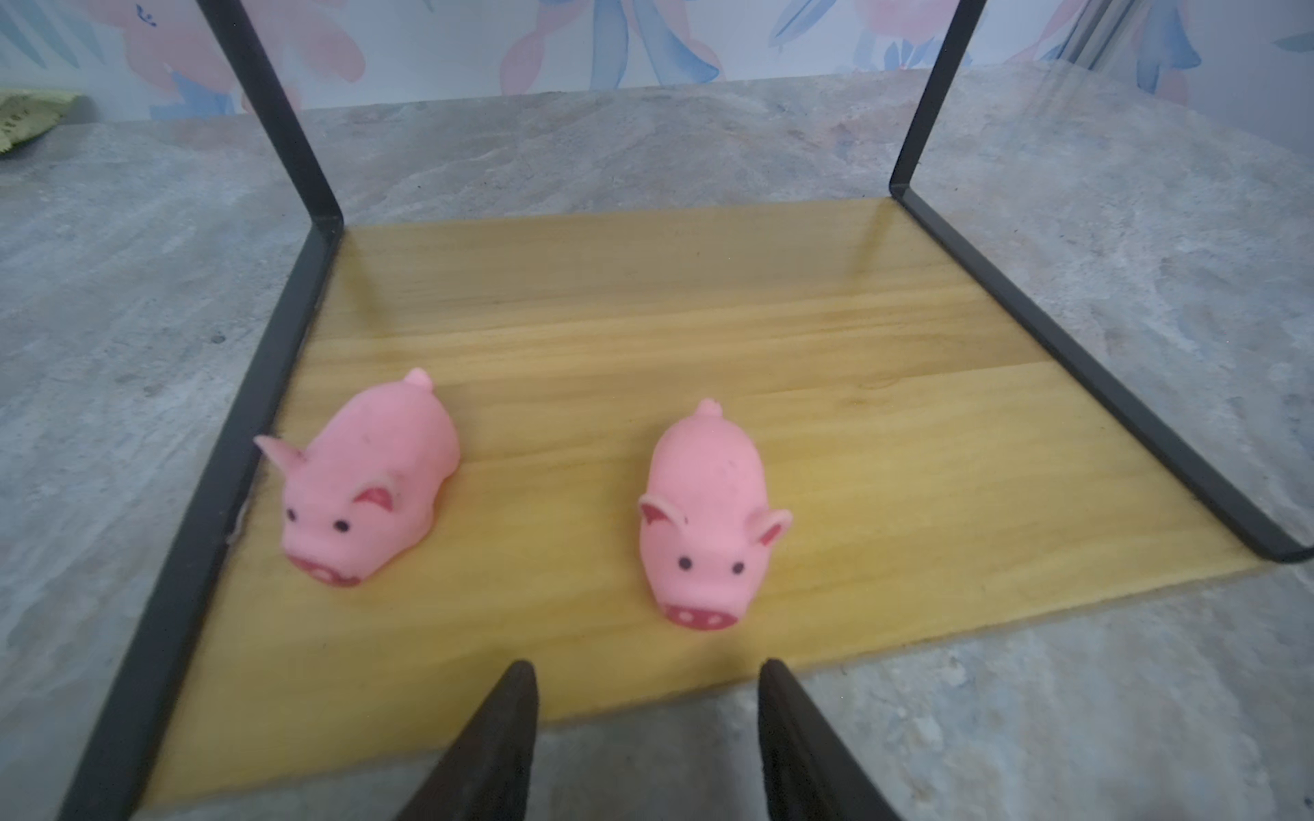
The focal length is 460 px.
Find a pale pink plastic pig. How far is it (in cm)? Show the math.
Position in the image: (367, 477)
Endpoints: (336, 414), (397, 553)
Apparent span = √((397 − 336)² + (553 − 414)²) = 152 px
Actual span ≈ 3.5 cm
Distance = focal length × actual span ÷ apparent span = 460 × 3.5 ÷ 152 = 10.6 cm
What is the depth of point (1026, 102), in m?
0.383
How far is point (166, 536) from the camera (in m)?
0.130
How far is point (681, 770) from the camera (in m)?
0.103
